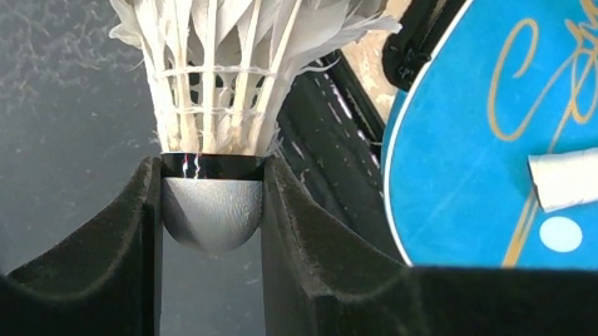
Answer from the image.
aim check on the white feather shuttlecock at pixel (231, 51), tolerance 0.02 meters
No
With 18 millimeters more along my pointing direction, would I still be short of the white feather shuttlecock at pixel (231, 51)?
No
